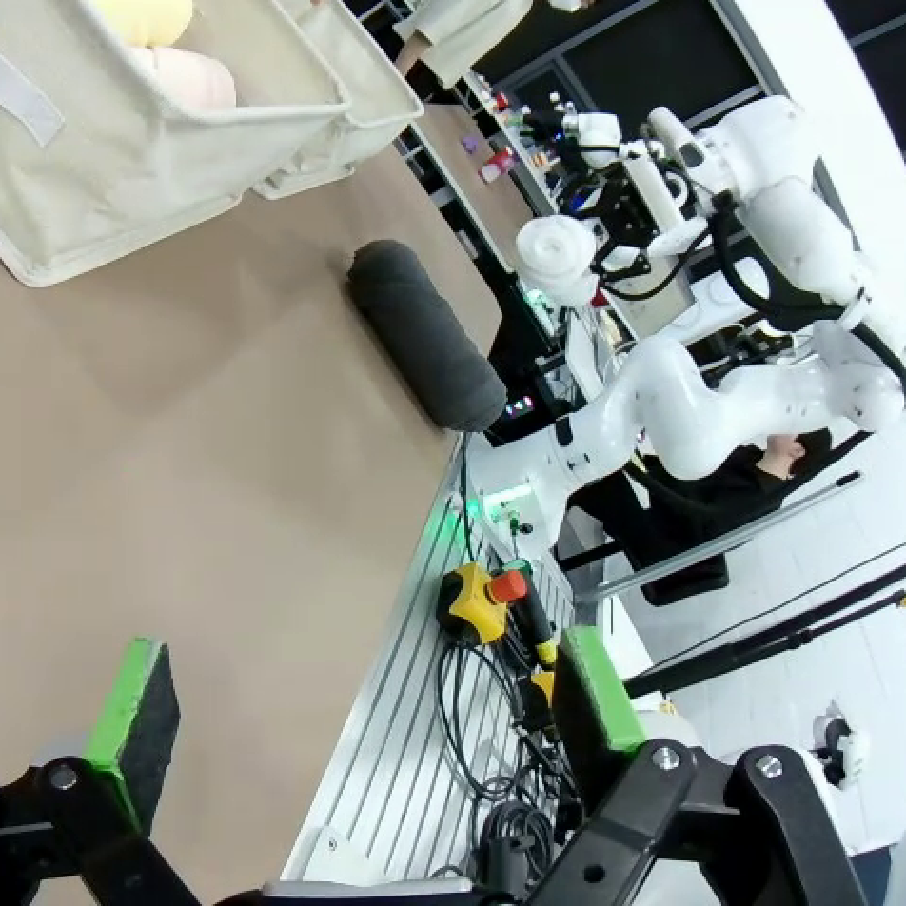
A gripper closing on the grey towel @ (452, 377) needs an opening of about 3 in.
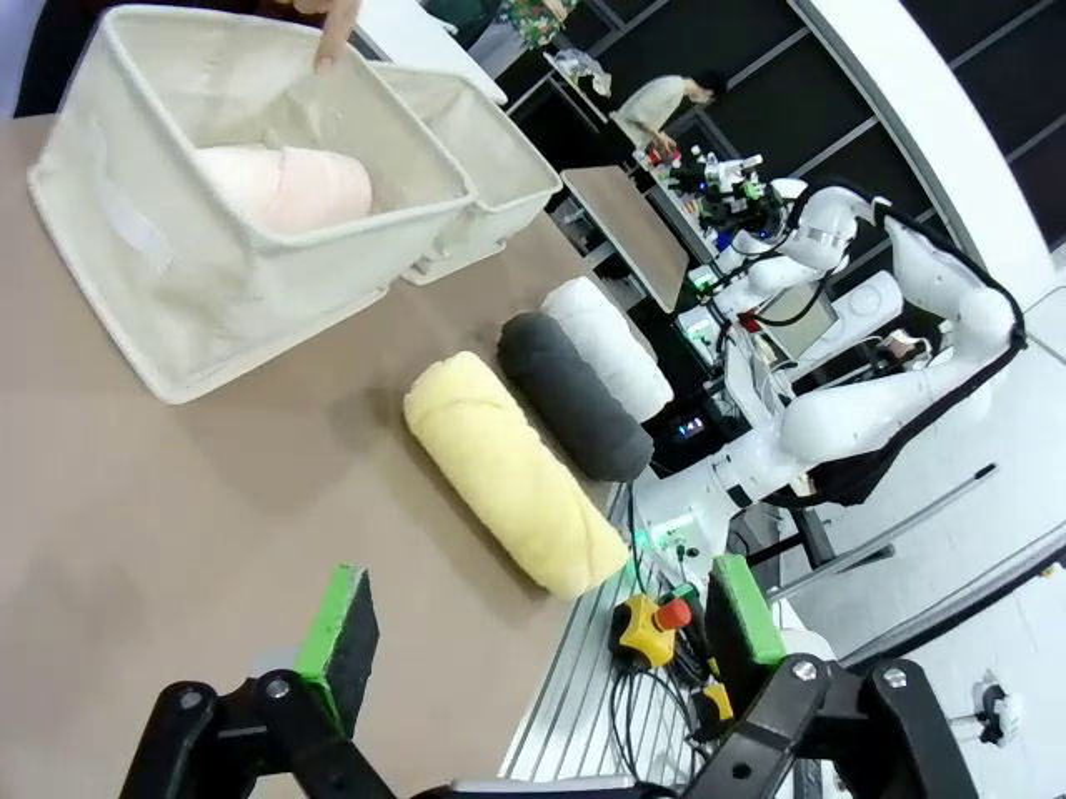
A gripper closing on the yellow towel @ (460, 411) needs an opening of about 3 in.
